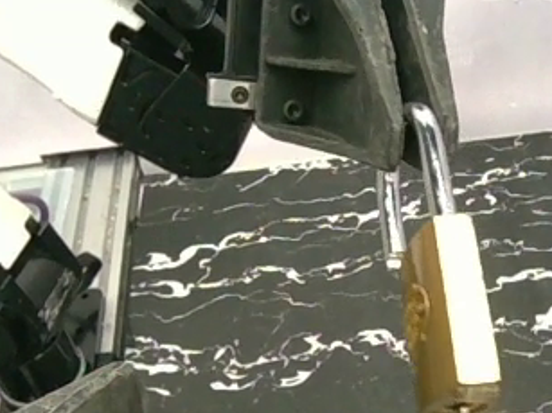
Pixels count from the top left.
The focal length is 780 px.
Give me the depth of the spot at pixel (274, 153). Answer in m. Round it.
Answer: around 0.84 m
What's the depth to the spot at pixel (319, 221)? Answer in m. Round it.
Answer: around 0.75 m
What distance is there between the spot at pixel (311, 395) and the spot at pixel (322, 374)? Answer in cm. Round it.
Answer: around 2 cm
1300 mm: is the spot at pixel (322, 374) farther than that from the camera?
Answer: no
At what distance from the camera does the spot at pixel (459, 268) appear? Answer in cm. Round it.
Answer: around 16 cm
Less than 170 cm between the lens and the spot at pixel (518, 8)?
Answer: yes
